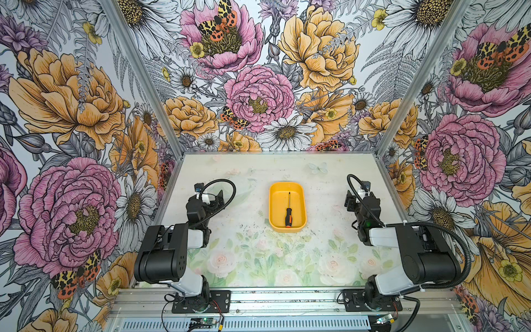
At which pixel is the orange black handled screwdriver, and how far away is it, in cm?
(288, 218), 93.1 cm
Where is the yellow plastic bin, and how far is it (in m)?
(278, 191), 1.035 m
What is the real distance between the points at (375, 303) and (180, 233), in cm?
66.2
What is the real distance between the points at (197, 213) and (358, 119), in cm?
91.4
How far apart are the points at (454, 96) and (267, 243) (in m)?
0.914
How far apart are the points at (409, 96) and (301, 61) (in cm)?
53.4
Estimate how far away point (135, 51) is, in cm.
82.9
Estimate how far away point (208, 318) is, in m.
0.722
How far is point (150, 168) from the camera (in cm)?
98.0
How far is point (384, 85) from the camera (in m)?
0.971
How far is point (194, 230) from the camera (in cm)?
65.1
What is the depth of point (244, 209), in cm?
99.7
